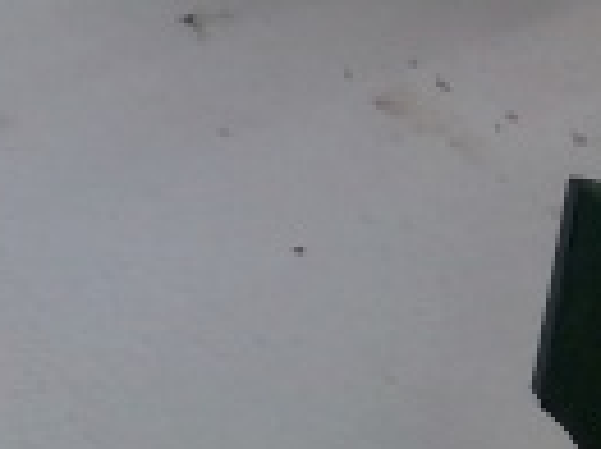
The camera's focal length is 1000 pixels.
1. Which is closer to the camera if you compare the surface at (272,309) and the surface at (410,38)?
The surface at (272,309).
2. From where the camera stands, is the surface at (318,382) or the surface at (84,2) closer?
The surface at (318,382).
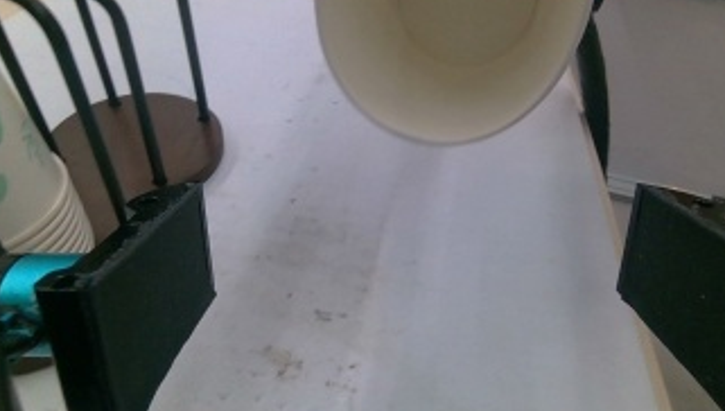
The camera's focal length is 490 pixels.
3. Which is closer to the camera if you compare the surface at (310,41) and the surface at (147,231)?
The surface at (147,231).
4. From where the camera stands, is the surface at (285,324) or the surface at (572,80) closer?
The surface at (285,324).
